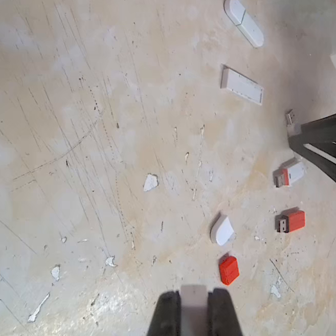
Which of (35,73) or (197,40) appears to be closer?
(35,73)

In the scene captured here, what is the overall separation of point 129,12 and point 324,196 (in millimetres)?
347

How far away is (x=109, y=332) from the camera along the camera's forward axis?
0.238m

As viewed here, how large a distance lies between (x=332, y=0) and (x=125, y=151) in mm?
398

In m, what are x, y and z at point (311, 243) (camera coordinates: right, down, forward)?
(0.177, 0.084, 0.425)

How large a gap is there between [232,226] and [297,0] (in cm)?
26.4

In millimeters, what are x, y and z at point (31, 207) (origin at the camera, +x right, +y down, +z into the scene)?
(-74, 18, 198)

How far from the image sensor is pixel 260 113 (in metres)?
0.341

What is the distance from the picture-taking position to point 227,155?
0.310 metres

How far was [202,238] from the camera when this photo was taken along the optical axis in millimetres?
293

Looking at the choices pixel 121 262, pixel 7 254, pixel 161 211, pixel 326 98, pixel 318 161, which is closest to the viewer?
pixel 7 254

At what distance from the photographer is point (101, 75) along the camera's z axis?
22.0 centimetres

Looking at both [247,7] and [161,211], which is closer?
[161,211]

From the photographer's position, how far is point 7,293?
7.64 inches

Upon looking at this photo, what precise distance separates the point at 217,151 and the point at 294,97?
149 mm

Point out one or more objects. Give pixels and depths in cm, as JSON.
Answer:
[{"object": "small translucent white cover", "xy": [194, 329], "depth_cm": 8.4}]

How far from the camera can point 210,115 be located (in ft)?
0.955

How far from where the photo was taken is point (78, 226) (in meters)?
0.218
